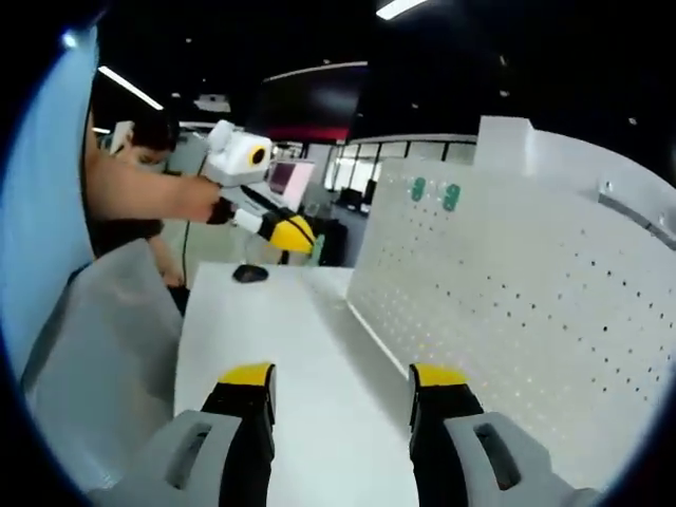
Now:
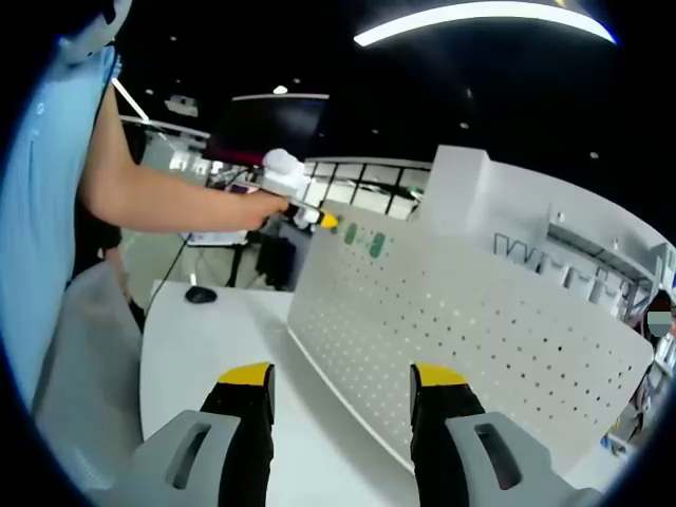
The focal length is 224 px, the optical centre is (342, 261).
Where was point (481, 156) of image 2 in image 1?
[524, 126]
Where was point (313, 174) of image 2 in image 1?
[356, 156]
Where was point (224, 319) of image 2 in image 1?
[277, 297]
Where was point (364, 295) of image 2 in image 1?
[440, 256]
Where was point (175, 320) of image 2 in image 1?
[221, 300]
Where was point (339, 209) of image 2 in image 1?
[399, 167]
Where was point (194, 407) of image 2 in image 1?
hidden
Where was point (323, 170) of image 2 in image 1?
[367, 151]
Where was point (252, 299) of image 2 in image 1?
[309, 275]
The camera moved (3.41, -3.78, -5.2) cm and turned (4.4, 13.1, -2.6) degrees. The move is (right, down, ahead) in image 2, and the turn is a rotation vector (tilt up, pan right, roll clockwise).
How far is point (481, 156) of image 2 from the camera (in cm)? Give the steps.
Match in image 1: (524, 126)
Lens distortion: too large to triangulate
Estimated depth ≈ 218.6 cm
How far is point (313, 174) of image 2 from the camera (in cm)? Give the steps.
Match in image 1: (356, 156)
Lens distortion: too large to triangulate
Estimated depth ≈ 539.0 cm
